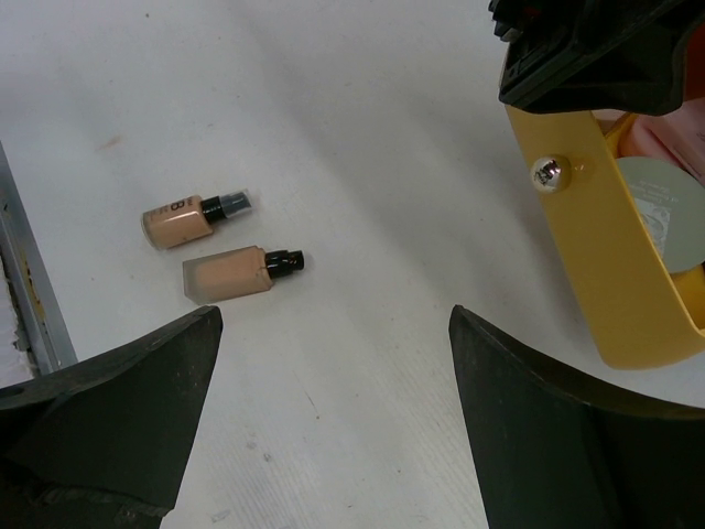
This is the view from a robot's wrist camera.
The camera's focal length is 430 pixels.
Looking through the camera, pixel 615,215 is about 0.212 m away.
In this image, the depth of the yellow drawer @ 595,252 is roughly 0.229 m.
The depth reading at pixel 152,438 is 0.102 m.
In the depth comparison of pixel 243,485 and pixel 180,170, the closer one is pixel 243,485.
